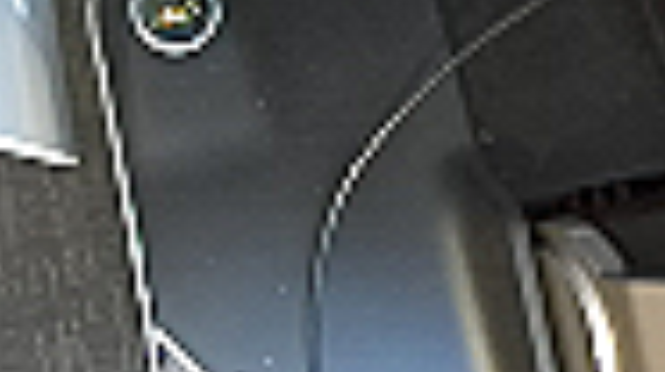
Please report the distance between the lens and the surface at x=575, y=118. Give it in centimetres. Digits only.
47.3
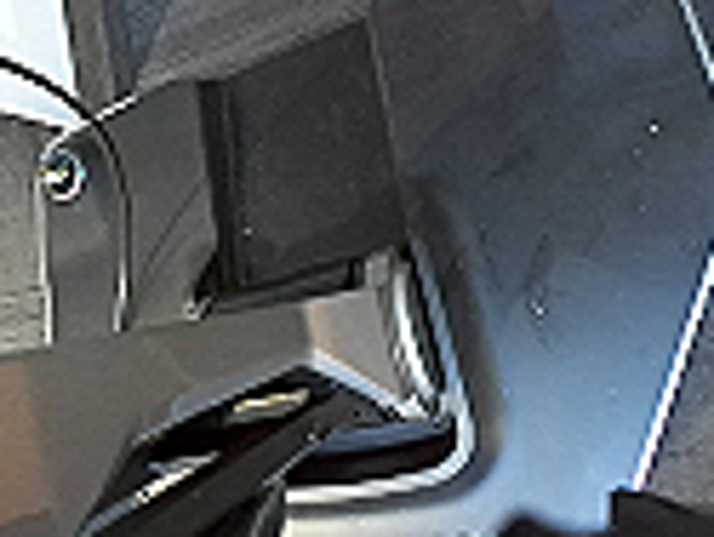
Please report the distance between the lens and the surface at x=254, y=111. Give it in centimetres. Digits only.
53.7
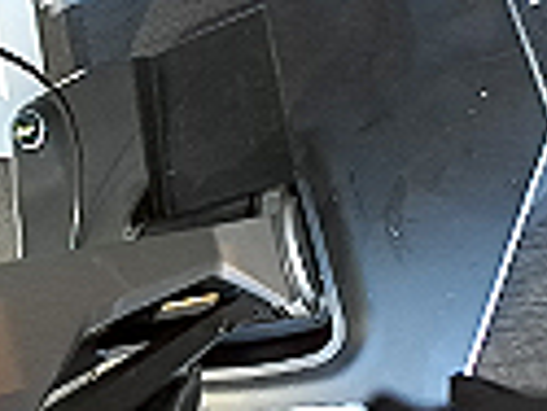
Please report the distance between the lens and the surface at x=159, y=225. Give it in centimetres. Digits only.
38.7
